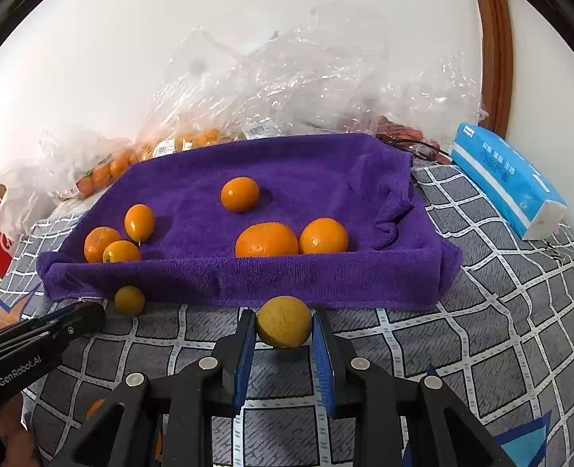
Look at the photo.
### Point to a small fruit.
<129, 299>

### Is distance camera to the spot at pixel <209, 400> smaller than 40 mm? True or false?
False

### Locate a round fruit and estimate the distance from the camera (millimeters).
<285, 321>, 103 mm

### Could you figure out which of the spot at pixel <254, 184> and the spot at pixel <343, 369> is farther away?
The spot at pixel <254, 184>

